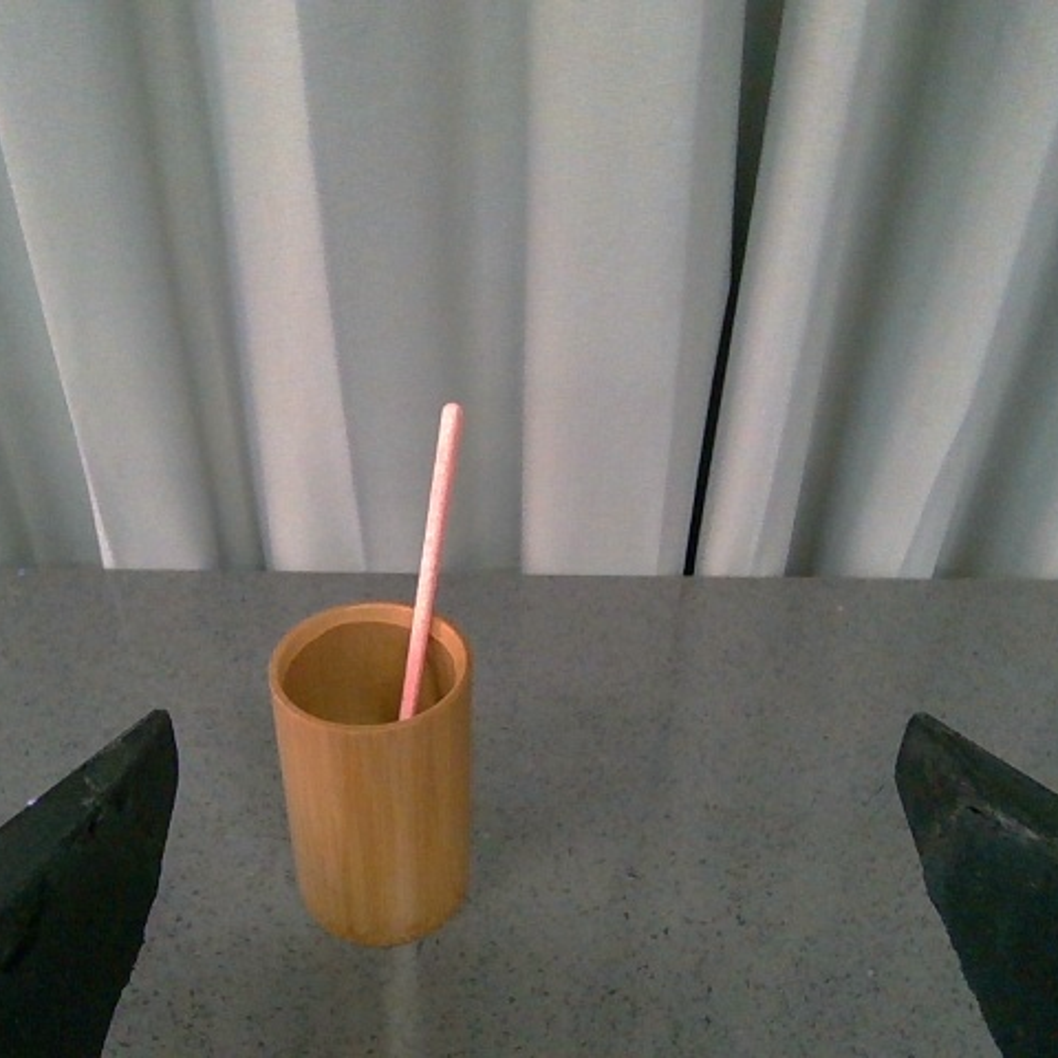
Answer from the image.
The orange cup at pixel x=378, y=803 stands 12.8 cm high.
